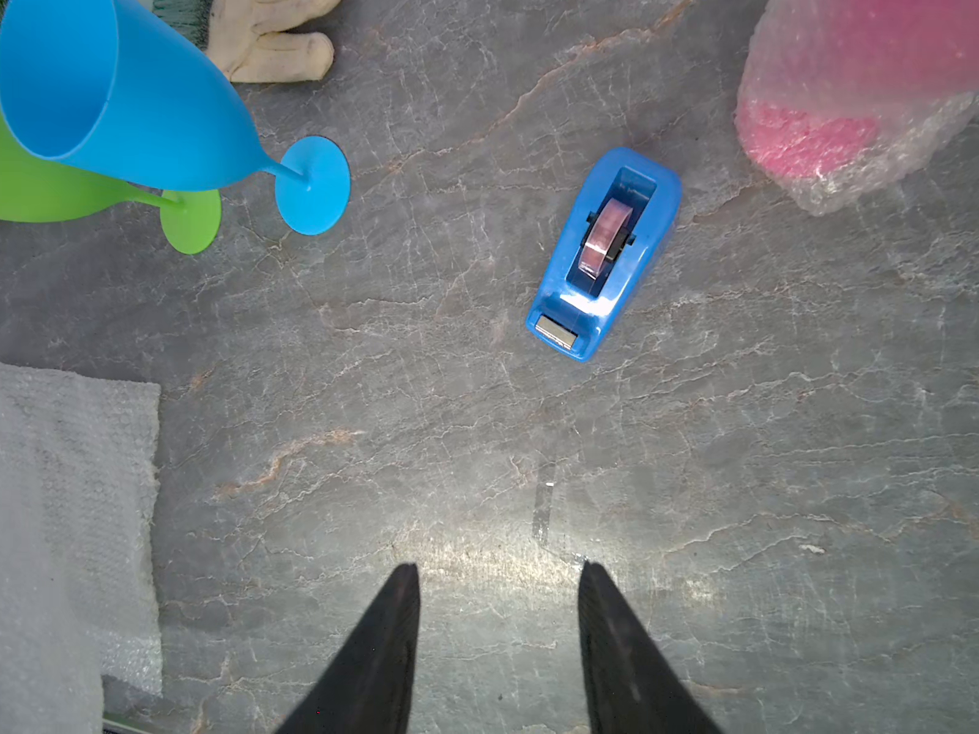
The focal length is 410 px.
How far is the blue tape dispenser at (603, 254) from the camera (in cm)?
23.7
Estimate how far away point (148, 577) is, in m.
0.414
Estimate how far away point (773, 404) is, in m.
0.261
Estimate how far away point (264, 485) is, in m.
0.373
